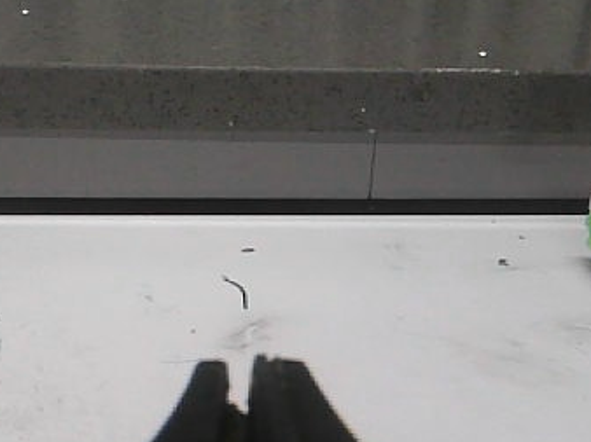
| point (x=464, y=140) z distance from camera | 526 millimetres |
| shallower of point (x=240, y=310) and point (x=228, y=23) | point (x=240, y=310) |
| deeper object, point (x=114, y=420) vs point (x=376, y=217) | point (x=376, y=217) |
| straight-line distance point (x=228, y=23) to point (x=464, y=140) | 177 millimetres |
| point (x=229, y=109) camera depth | 504 millimetres |
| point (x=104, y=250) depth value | 489 millimetres |
